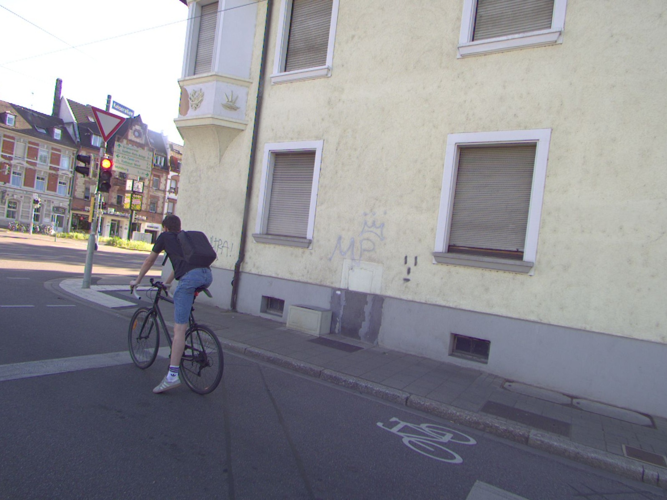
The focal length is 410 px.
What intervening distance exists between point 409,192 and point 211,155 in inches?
200

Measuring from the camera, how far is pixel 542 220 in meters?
6.05

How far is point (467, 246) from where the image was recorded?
6731mm

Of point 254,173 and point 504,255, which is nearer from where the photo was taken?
point 504,255

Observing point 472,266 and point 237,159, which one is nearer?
point 472,266

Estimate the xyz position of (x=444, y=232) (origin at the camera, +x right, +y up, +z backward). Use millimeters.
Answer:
(1835, 278, -6804)

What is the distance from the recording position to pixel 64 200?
54153 mm

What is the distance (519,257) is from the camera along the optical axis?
20.8ft

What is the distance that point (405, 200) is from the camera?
715 cm

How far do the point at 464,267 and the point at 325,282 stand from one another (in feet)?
8.69

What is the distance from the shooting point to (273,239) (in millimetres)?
8532

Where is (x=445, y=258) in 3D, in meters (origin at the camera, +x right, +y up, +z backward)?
(1.82, -0.13, -6.63)

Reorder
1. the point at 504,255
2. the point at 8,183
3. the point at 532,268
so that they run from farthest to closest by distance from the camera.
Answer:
the point at 8,183 > the point at 504,255 > the point at 532,268

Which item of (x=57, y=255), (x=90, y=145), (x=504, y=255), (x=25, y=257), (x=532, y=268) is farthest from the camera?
(x=90, y=145)

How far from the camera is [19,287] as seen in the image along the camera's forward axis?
9.28 m

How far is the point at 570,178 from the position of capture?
5913 mm

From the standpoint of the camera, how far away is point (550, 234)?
5979 mm

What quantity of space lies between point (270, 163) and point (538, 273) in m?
5.68

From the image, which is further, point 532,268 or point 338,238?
point 338,238

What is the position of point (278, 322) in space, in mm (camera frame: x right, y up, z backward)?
(-1110, -1415, -8289)

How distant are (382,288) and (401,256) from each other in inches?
25.7

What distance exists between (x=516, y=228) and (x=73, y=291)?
31.4 ft

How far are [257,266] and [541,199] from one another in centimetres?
556
